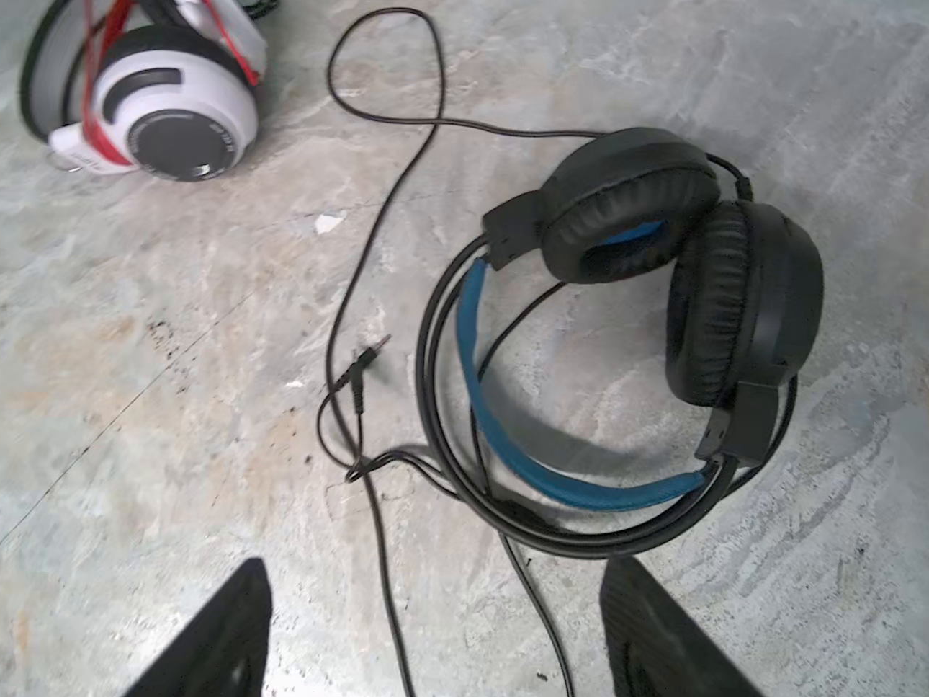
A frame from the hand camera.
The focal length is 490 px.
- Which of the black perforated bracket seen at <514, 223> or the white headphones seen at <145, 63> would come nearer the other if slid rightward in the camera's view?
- The white headphones.
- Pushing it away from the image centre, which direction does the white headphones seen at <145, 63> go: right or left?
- Left.
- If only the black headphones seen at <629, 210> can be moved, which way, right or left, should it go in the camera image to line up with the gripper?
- Left.
